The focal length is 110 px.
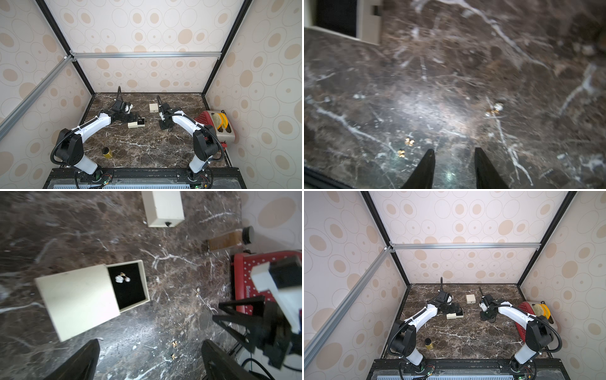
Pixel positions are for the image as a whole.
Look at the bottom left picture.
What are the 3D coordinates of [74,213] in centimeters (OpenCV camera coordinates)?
(-11.8, -10.7, 16.6)

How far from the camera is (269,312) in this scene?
0.566 ft

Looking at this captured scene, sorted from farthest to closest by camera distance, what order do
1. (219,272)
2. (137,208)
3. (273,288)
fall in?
(219,272), (137,208), (273,288)

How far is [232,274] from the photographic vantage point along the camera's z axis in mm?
456

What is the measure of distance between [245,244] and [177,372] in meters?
0.38

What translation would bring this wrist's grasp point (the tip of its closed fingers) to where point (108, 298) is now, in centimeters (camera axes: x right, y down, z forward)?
(-6.2, -3.3, 6.6)

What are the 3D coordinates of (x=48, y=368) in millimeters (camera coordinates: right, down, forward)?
(-149, 114, 154)

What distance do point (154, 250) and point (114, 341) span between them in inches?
7.85

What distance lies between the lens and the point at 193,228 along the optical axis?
318mm

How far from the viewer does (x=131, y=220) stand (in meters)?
0.22

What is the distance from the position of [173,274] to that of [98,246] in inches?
7.23

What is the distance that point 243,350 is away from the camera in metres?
0.43

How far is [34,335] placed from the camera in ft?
0.48

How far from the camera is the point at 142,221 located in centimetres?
22.9

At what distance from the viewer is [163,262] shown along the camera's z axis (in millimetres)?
261

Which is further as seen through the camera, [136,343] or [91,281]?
[136,343]

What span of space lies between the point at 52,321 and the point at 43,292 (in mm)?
58

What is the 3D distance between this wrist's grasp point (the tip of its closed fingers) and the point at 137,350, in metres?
0.16

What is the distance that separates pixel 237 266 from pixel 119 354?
0.50m

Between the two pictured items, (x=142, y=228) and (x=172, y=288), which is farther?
(x=172, y=288)

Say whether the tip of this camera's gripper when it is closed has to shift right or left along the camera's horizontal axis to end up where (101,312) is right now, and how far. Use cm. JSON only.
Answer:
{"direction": "left", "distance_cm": 7.1}

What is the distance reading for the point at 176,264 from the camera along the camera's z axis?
0.28 metres

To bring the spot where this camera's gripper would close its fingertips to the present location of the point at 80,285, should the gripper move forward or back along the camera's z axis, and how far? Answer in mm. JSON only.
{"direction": "forward", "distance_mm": 46}

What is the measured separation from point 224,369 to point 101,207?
253 mm

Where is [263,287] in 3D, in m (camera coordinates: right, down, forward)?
(0.164, 0.002, 0.152)

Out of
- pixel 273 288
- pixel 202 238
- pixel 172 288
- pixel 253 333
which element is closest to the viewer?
pixel 273 288
